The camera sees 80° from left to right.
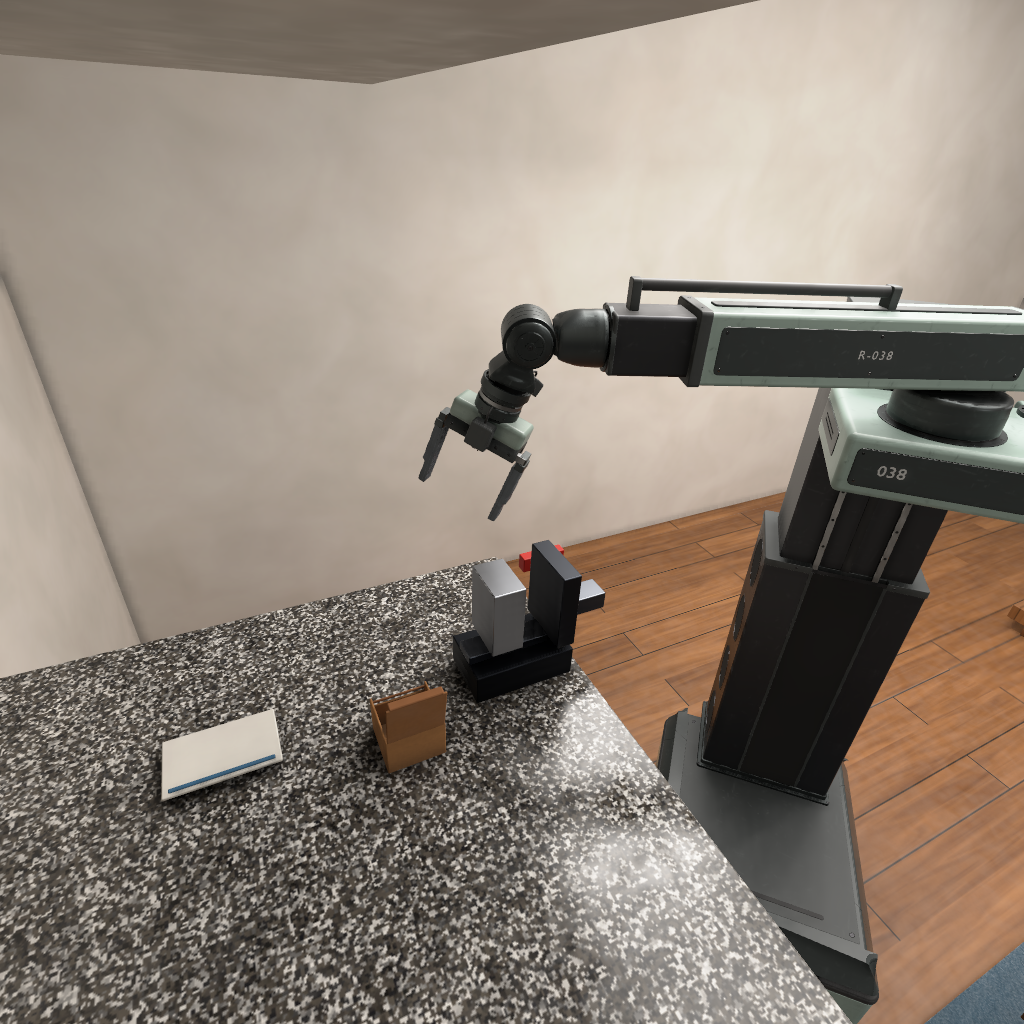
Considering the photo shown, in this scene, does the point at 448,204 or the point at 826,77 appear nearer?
the point at 448,204

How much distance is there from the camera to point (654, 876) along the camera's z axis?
689 mm

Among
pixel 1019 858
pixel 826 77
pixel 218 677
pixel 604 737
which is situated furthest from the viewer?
pixel 826 77

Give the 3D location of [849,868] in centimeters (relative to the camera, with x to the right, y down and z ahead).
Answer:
(74.6, 78.8, 133.4)

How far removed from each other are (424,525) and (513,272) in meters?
1.011

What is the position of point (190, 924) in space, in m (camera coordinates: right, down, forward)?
(-0.335, 0.430, 0.629)

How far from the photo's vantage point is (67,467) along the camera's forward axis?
1711 millimetres

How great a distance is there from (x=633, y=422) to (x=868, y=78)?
1.554 m

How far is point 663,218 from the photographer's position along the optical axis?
2223 mm

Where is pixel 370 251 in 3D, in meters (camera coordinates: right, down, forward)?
(-0.432, -0.795, 1.842)

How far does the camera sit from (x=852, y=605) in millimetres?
1197

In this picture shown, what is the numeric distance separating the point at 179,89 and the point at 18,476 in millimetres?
1003

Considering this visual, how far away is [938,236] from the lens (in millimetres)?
2918

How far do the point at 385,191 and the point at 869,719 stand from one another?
2.292 metres

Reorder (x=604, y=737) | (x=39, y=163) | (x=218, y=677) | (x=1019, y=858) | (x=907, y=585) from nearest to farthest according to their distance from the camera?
(x=604, y=737) → (x=218, y=677) → (x=907, y=585) → (x=39, y=163) → (x=1019, y=858)

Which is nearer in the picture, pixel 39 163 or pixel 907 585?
pixel 907 585

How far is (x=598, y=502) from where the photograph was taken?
9.160 feet

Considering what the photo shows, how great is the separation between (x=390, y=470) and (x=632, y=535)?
1285mm

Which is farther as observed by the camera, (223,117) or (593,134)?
(593,134)

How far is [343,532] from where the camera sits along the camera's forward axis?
2.280m

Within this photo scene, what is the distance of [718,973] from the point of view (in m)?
0.610

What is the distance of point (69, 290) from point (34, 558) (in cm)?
73.4

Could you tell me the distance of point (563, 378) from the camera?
237.4 centimetres
